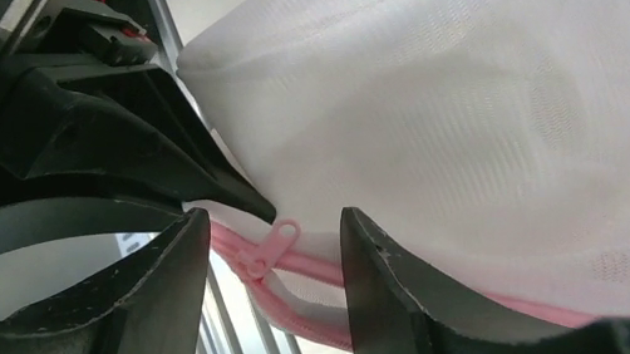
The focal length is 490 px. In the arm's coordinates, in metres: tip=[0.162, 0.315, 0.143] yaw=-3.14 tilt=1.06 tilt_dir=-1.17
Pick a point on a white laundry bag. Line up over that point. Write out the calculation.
White laundry bag: at (452, 78)
Spot straight below the gripper: (339, 211)
Gap right in the picture: about 0.042 m
Gap up in the picture: about 0.046 m
Picture right, in the arm's axes = (cos(yaw), sin(yaw)) = (cos(-3.14), sin(-3.14)) = (-1.000, -0.002)
Picture up, in the arm's axes = (-sin(yaw), cos(yaw)) = (0.002, -1.000)
Move = gap right * picture right + gap up * picture up = 0.042 * (-1.000, -0.002) + 0.046 * (0.002, -1.000) = (-0.042, -0.046) m
Target = tip + move = (0.162, 0.315) + (-0.042, -0.046) = (0.120, 0.269) m
Distance to move = sqrt((-0.042)^2 + (-0.046)^2) = 0.062 m
Lined up already (within 0.02 m)? 0.062 >= 0.02, so no
